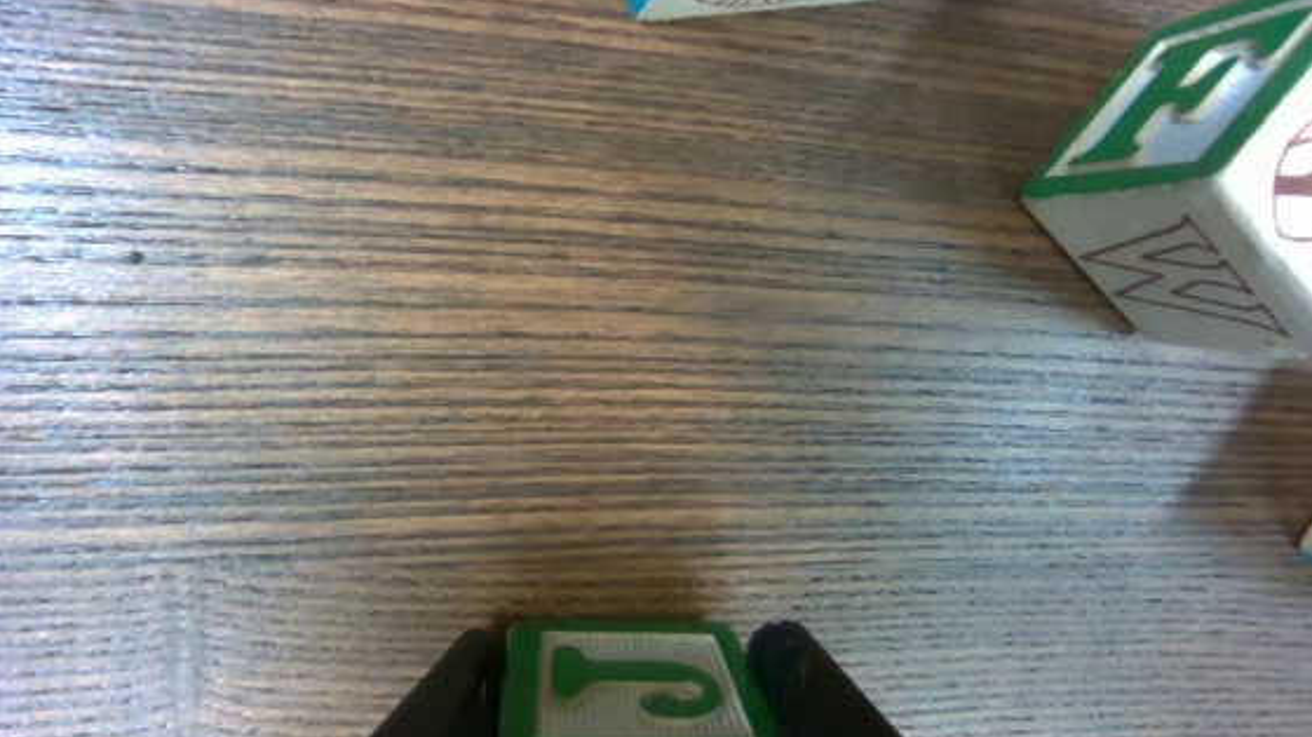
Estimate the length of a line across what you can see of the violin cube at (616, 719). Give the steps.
Actual size ≈ 2.9 cm
Edge pixels: (503, 719), (771, 719)
Size in pixels = 771 - 503 = 268 px
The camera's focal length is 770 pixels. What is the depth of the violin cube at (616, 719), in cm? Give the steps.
Depth = focal length × actual size / size in pixels = 770 × 2.9 / 268 = 8.3 cm
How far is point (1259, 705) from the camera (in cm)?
12.8
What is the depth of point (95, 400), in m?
0.087
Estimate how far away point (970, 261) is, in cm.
10.3
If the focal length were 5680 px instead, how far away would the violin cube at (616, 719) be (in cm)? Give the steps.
Depth = focal length × actual size / size in pixels = 5680 × 2.9 / 268 = 61.5 cm
